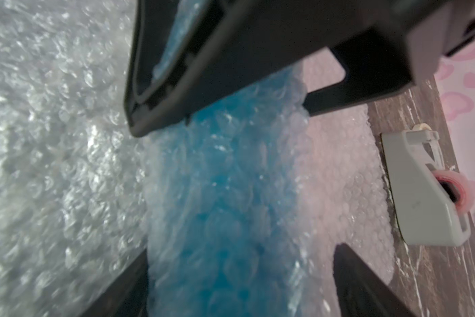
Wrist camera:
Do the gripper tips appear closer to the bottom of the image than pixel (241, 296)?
No
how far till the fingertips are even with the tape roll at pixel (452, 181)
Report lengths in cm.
13 cm
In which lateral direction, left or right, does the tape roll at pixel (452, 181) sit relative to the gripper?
Right
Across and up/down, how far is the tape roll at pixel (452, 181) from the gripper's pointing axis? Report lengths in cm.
Right 21 cm and down 6 cm
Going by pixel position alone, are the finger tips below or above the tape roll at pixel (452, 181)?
Below
